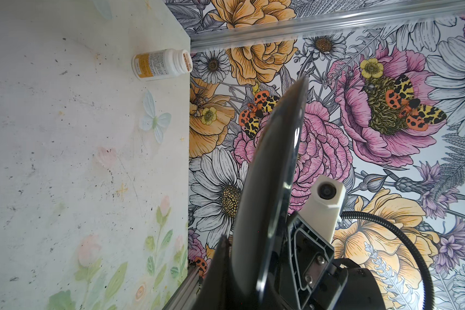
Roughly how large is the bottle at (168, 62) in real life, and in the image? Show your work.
Physical span ~ 11.4 cm
Endpoints: (132, 69), (191, 59)
Span in pixels = sqrt((191 - 132)**2 + (69 - 59)**2) = 60 px
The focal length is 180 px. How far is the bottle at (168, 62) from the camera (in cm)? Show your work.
Distance = focal length * physical span / span in pixels = 180 * 11.4 / 60 = 34.2 cm
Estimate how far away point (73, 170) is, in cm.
25.2
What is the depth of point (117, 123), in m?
0.323
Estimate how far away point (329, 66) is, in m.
0.564
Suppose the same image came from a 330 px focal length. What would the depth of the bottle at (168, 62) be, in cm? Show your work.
Distance = focal length * physical span / span in pixels = 330 * 11.4 / 60 = 62.7 cm
